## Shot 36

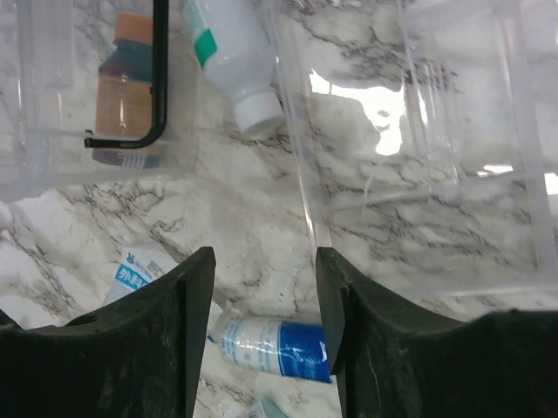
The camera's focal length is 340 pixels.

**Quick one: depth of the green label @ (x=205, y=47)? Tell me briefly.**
I'd say 0.194 m.

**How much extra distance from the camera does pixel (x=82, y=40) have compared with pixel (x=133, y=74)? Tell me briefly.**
Pixel (x=82, y=40) is 0.062 m farther back.

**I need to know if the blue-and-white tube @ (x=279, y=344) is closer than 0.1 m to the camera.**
No

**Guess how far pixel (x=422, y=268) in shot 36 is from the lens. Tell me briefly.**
I'd estimate 0.209 m.

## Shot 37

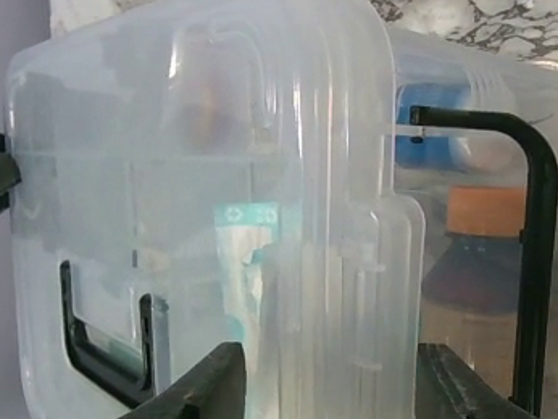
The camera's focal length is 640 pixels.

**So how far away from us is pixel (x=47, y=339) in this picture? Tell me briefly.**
It's about 0.271 m away.

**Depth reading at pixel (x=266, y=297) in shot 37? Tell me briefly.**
It's 0.141 m away.

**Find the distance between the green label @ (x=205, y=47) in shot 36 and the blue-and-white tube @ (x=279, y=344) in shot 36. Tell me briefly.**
Around 0.184 m.

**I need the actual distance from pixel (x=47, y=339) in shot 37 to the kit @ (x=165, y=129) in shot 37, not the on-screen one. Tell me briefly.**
0.135 m or so.

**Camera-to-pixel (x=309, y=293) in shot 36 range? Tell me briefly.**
Approximately 0.238 m.

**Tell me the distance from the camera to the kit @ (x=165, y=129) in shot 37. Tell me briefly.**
0.179 m, roughly.

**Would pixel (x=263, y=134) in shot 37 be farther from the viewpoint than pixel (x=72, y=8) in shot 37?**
No

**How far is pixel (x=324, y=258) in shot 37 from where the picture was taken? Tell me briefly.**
0.132 m, roughly.

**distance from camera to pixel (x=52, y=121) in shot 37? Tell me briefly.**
Looks like 0.251 m.

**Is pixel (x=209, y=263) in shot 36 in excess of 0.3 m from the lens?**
No

